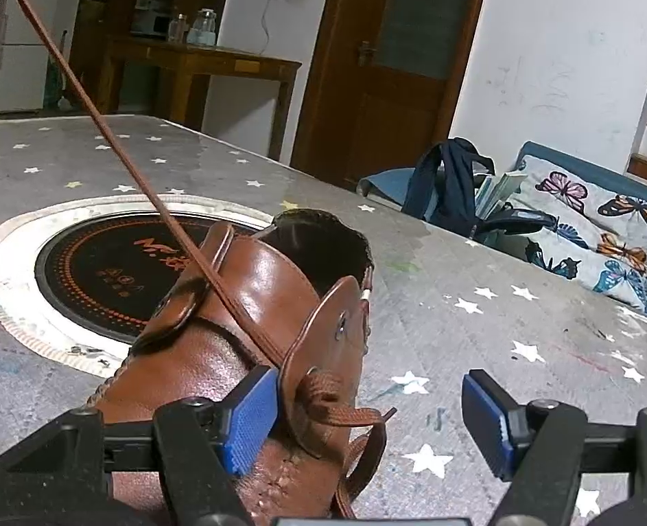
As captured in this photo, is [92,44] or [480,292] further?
[92,44]

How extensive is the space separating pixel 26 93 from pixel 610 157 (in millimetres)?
4185

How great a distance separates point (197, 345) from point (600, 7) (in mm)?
2117

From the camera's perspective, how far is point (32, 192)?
468 mm

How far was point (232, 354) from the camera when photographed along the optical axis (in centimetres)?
18.0

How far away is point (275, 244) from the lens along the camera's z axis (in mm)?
289

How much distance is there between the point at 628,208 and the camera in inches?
60.45

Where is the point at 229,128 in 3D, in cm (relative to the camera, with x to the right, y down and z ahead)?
(-57.6, -80.9, 297.5)

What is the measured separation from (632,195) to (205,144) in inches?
59.22

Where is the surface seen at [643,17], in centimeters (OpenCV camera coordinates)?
(123.0, -96.6, 153.0)

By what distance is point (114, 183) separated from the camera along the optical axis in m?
0.543

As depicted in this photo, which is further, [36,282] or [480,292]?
[480,292]

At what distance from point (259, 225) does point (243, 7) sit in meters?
2.745

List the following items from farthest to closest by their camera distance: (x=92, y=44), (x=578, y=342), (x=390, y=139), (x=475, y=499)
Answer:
(x=92, y=44) > (x=390, y=139) > (x=578, y=342) > (x=475, y=499)

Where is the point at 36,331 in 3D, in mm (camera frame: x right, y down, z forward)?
(-174, 41, 270)

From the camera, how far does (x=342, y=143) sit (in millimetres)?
2773

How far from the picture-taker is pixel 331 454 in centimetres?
18.6

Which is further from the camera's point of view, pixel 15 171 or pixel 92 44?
pixel 92 44

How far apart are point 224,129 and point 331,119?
72.2 cm

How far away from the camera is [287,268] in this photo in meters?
0.210

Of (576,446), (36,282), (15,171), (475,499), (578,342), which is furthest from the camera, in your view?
(15,171)

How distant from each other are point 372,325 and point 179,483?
306 mm

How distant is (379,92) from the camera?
2.581 m
